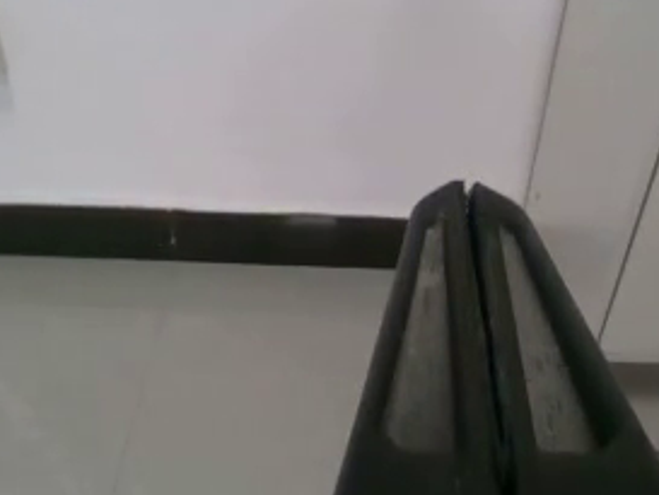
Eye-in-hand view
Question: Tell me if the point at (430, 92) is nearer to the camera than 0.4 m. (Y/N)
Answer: N

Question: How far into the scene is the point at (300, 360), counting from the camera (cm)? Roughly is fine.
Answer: 62 cm

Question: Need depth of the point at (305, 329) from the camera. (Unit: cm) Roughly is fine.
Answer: 64 cm

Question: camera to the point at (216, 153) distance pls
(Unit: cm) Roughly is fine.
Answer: 63 cm

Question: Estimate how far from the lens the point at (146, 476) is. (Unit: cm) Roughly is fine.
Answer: 56 cm

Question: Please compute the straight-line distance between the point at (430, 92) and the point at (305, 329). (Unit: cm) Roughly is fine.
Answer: 21 cm

